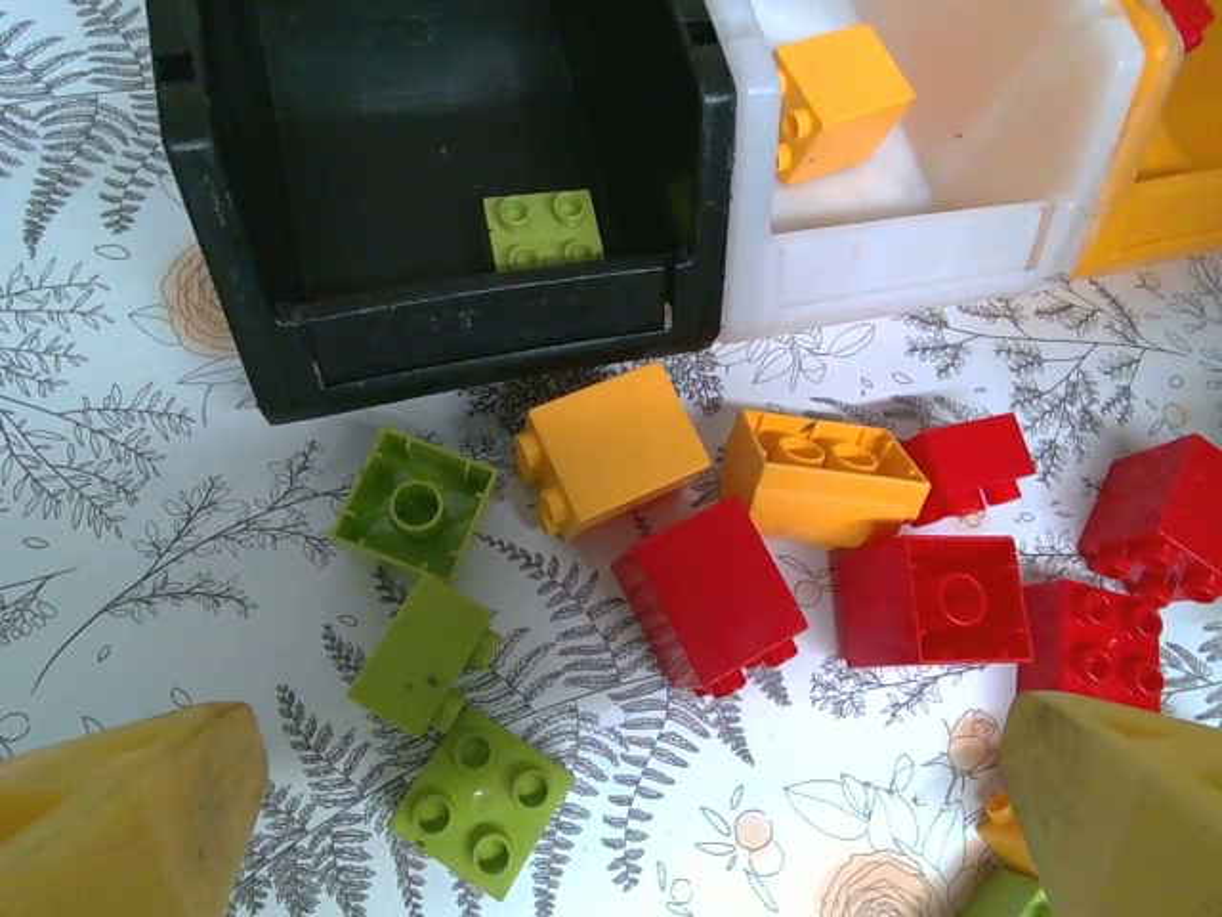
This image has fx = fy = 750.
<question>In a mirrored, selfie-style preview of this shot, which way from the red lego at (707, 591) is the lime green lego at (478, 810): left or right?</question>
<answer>right</answer>
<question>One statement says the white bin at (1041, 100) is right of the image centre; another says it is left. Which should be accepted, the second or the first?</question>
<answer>the first</answer>
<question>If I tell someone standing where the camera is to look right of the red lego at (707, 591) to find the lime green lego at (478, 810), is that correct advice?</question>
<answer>no</answer>
